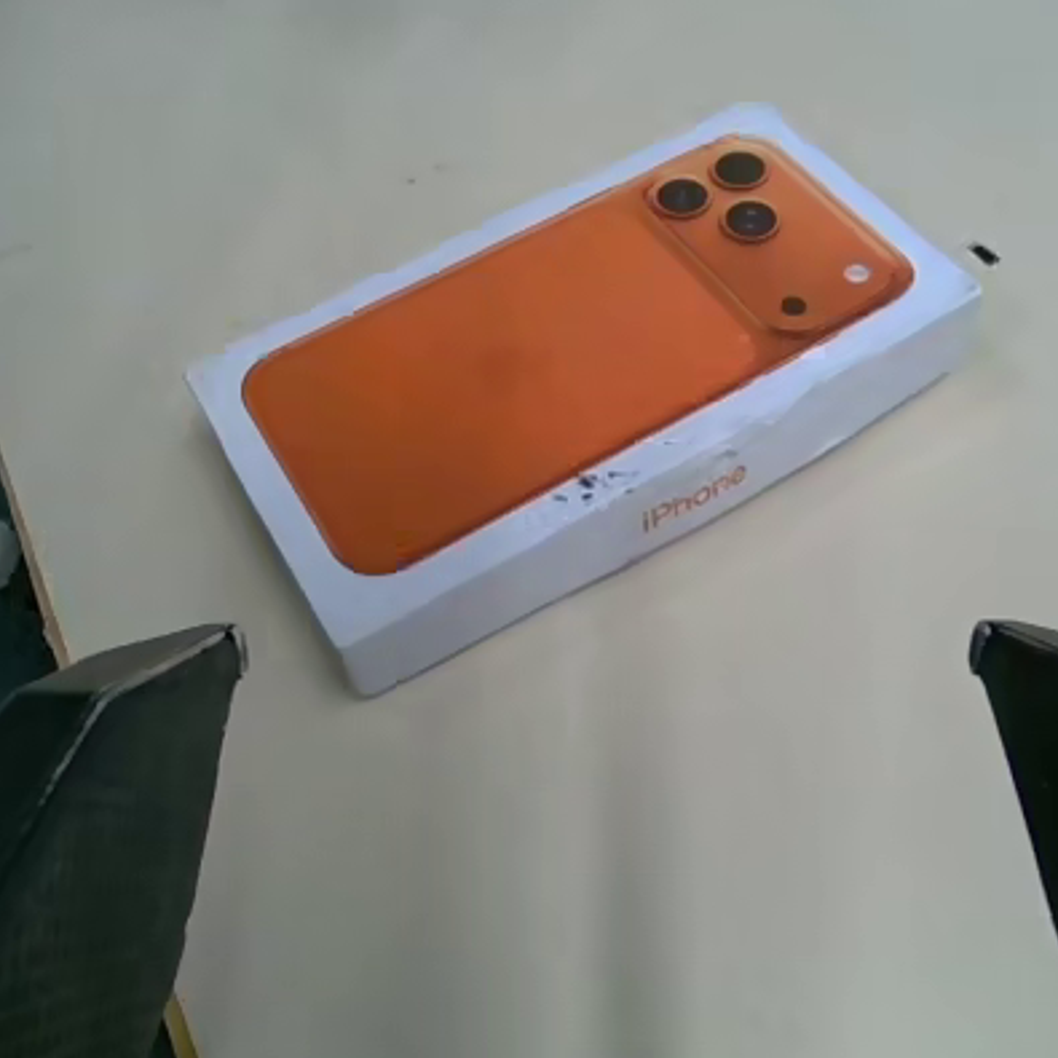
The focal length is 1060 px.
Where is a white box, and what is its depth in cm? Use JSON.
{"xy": [392, 625], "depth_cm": 23.6}
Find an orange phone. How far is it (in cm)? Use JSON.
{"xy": [488, 384], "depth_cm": 26.4}
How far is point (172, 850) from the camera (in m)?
0.084
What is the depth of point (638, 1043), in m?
0.211
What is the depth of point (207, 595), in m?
0.272
